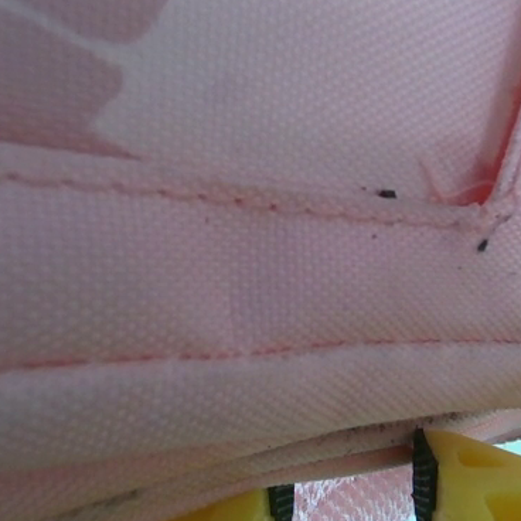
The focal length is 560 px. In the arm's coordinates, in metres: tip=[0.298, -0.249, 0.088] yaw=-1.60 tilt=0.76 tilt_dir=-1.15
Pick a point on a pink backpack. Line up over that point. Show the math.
Pink backpack: at (264, 193)
Going straight down, the gripper lands at: (355, 456)
Offset right in the picture: about -0.018 m
Offset up in the picture: about 0.045 m
Picture right, in the arm's axes = (cos(yaw), sin(yaw)) = (cos(-1.60), sin(-1.60)) = (-0.029, -1.000)
Picture up, in the arm's axes = (-sin(yaw), cos(yaw)) = (1.000, -0.029)
Move = offset right * picture right + offset up * picture up = -0.018 * (-0.029, -1.000) + 0.045 * (1.000, -0.029) = (0.046, 0.017) m
Goal = tip + move = (0.298, -0.249) + (0.046, 0.017) = (0.344, -0.232) m
Distance to move = sqrt(0.046^2 + 0.017^2) = 0.049 m
Lined up before moving (within 0.02 m)? 0.049 >= 0.02, so no
